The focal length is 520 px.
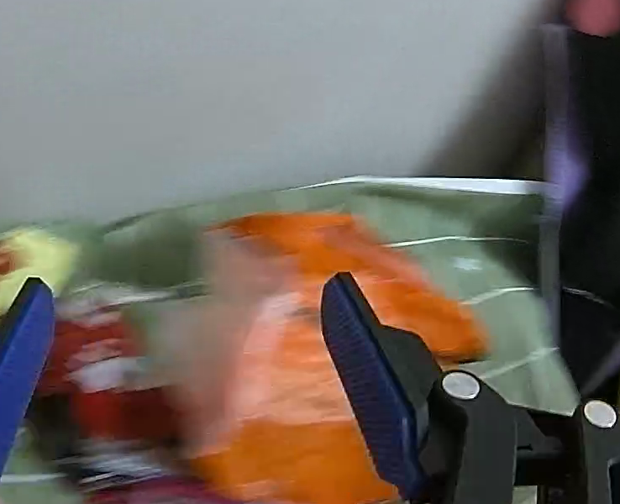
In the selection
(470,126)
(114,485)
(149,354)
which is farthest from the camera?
(470,126)

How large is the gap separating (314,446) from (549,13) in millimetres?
308

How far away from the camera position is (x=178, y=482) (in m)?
0.19

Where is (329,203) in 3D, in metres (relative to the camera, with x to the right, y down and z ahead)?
(0.011, -0.026, 0.286)

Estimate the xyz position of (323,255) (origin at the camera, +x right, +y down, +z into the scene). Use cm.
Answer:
(0.5, 0.2, 20.9)

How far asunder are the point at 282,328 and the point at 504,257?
233mm

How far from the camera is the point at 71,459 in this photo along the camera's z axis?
18.2 centimetres

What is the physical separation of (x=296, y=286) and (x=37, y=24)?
0.475 feet

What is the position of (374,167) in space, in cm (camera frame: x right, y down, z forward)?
(4.4, -5.5, 34.3)

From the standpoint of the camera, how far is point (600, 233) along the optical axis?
328mm

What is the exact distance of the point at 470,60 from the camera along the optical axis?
30.5 centimetres

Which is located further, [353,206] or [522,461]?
[353,206]

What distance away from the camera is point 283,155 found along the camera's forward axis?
29.2 centimetres

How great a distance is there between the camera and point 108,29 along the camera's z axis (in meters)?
0.18

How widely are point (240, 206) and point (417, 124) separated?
0.442 feet

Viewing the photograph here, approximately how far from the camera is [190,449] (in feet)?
0.56

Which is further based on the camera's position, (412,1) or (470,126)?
(470,126)

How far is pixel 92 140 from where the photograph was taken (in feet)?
0.73

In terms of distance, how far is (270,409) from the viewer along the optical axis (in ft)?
0.62

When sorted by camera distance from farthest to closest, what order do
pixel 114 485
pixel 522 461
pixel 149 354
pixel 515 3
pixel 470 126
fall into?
pixel 470 126, pixel 515 3, pixel 149 354, pixel 114 485, pixel 522 461

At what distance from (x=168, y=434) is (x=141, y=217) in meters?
0.12

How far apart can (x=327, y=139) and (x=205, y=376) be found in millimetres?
166

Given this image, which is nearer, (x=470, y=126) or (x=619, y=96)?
(x=619, y=96)
